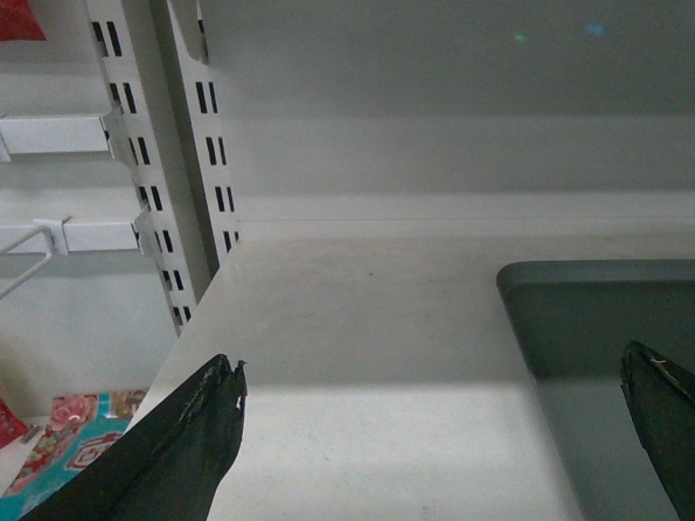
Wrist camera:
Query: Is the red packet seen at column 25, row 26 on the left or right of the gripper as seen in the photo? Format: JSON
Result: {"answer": "left"}
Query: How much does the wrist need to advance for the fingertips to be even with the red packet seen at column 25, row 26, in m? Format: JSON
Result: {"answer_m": 0.293}
